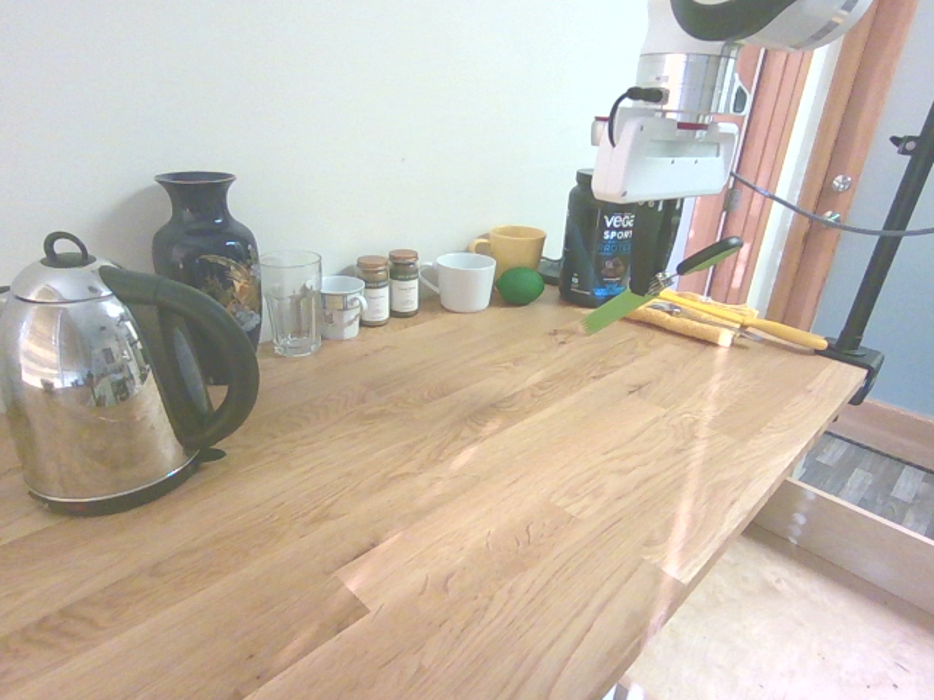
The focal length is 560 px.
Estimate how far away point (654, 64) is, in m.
0.507
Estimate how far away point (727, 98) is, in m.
0.513
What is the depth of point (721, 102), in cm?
50.9
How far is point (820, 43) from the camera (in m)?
0.450
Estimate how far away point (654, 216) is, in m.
0.561
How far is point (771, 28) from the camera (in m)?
0.399
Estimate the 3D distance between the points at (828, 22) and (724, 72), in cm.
8.6
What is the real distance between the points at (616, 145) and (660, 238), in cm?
12.7
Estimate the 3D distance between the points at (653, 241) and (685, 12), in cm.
21.7
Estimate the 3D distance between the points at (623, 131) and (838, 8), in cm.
16.8
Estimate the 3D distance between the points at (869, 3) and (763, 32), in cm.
10.6
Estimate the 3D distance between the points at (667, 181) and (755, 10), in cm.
17.9
